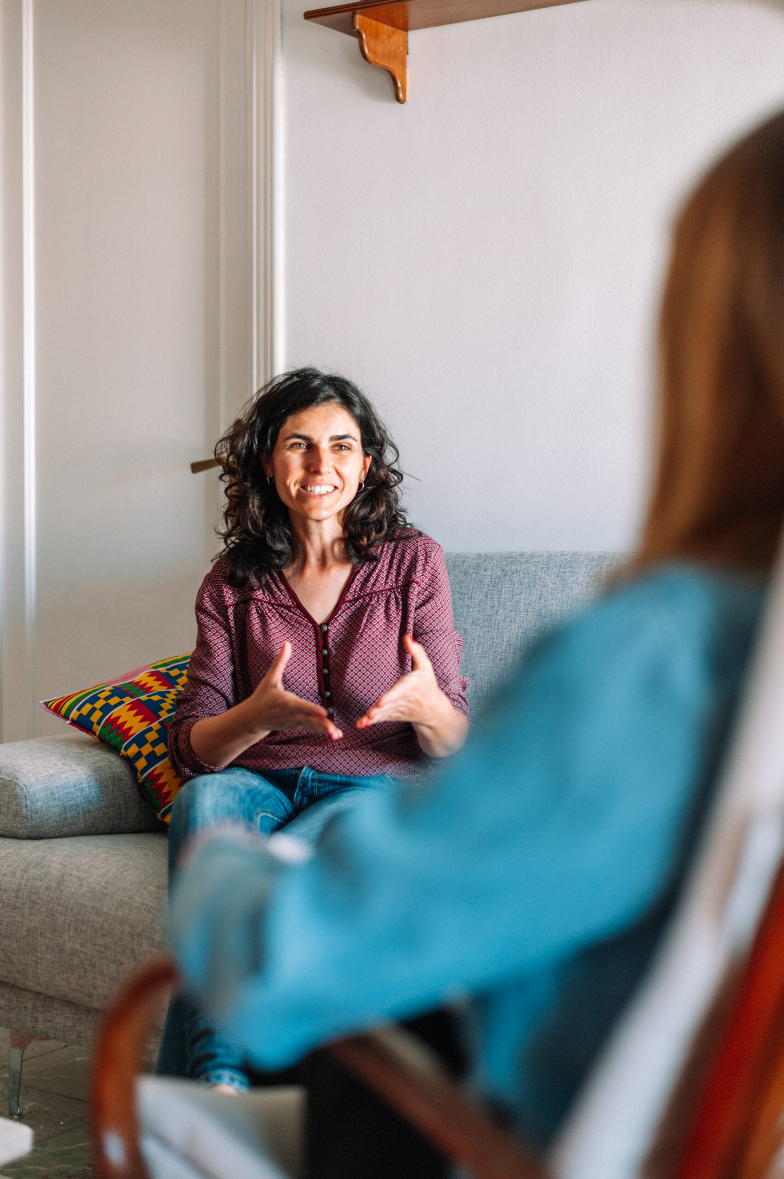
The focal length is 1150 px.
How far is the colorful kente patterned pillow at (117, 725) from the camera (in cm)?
222.9
